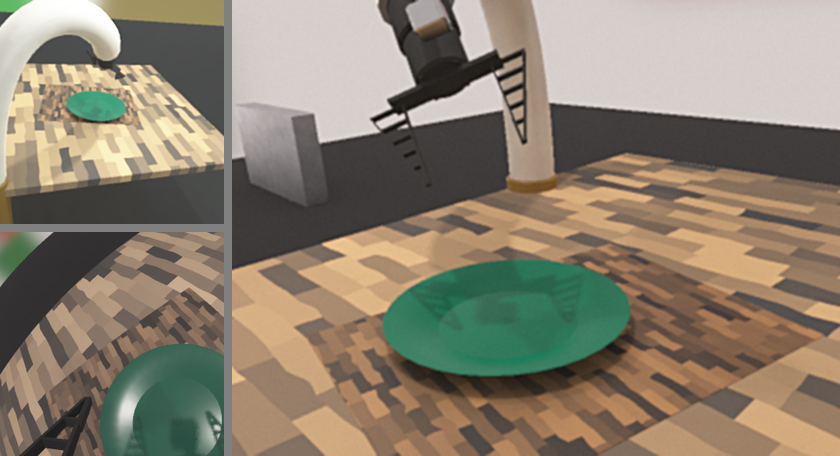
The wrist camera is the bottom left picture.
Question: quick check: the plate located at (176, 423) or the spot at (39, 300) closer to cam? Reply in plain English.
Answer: That would be the plate located at (176, 423).

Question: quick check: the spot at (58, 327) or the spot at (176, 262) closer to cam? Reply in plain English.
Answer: That would be the spot at (176, 262).

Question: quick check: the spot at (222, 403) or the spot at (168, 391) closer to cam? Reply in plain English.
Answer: That would be the spot at (222, 403).

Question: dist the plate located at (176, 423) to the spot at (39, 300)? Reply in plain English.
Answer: Best guess: 217.3 cm.

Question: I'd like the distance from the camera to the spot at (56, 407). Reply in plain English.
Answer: That's 35.7 cm.

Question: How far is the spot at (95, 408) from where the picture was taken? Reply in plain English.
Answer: About 31.2 cm from the camera.

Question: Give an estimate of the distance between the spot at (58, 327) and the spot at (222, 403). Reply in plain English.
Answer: Best guess: 41.6 cm.

